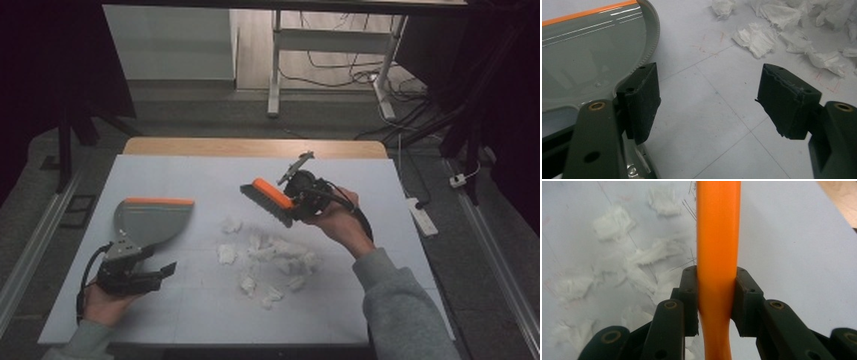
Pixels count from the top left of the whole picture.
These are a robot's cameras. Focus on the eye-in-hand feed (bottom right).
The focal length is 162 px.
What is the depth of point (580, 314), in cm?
19.0
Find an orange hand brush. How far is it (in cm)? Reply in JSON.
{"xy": [718, 237], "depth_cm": 8.3}
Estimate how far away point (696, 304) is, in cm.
7.8
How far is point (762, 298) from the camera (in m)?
0.08
